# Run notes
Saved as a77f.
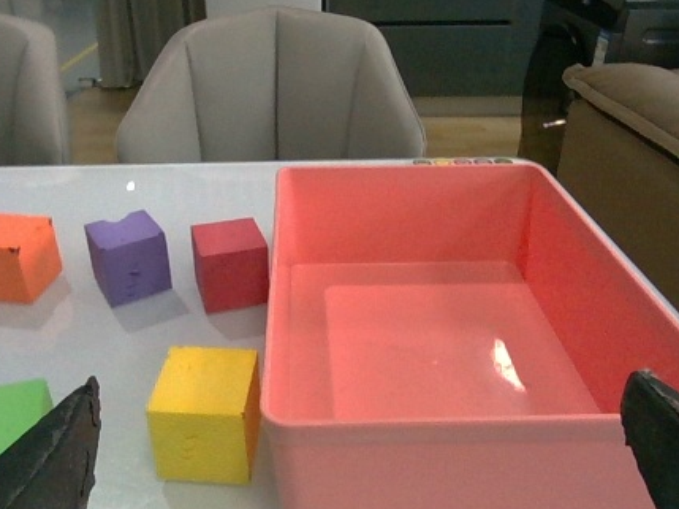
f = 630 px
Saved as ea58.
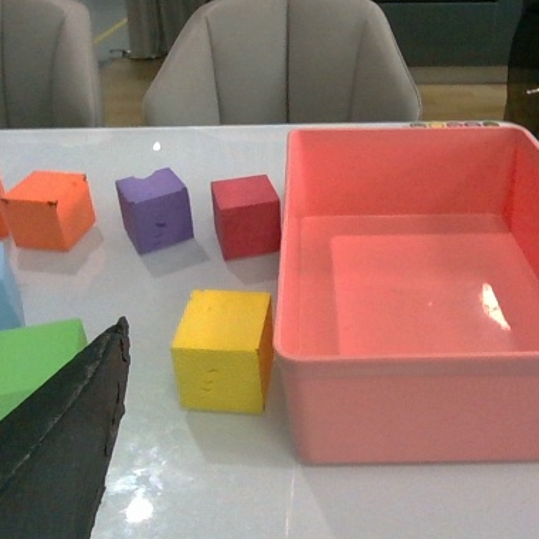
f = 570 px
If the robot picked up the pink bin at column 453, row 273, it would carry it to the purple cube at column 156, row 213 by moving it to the left in the frame.
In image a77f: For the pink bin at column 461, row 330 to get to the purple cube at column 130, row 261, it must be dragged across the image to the left.
